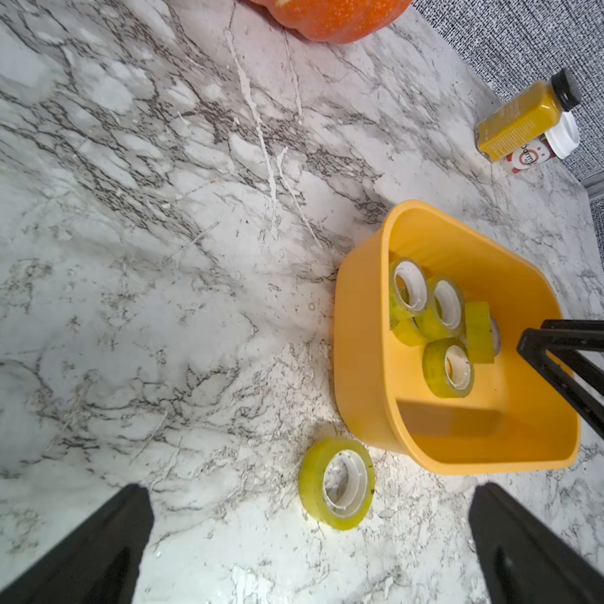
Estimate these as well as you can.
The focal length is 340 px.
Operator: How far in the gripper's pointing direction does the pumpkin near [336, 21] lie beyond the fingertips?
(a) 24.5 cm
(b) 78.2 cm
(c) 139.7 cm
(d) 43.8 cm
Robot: a
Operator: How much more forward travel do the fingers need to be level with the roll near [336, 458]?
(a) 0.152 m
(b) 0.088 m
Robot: b
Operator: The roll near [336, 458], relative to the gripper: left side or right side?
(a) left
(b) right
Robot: b
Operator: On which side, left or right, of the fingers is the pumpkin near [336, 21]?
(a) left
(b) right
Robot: b
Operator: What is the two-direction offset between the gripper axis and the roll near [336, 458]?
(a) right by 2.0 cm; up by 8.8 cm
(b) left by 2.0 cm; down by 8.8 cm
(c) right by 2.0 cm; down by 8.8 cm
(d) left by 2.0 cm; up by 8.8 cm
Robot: c
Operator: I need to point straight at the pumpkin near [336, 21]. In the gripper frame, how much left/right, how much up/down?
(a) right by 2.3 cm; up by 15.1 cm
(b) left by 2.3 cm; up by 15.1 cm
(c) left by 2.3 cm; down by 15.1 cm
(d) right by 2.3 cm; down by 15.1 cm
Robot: a
